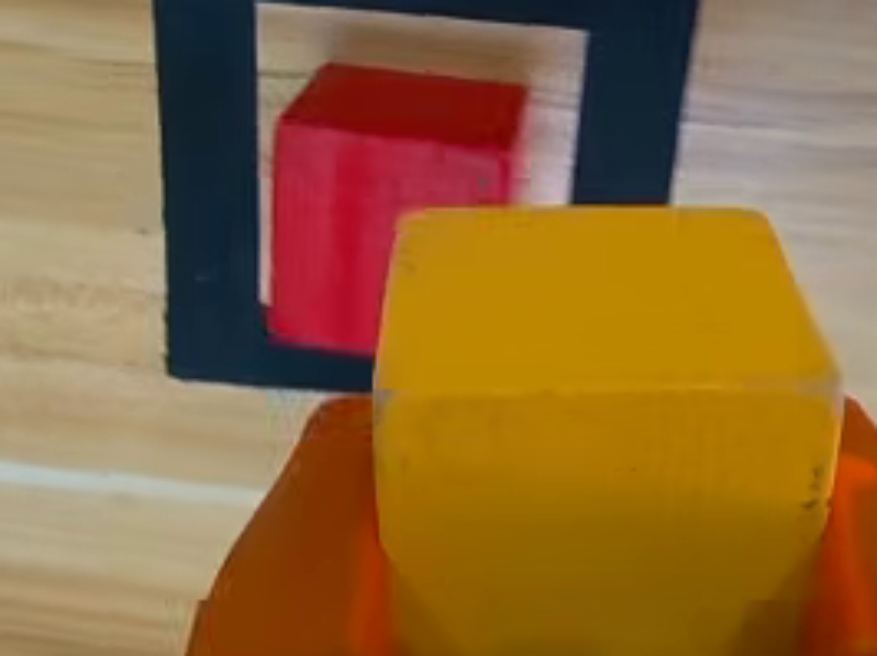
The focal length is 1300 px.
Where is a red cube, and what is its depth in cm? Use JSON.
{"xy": [374, 146], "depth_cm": 20.7}
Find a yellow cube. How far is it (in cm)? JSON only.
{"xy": [608, 384], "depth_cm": 11.1}
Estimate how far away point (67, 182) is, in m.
0.26
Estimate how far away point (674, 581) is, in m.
0.12
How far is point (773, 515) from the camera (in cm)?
11.6
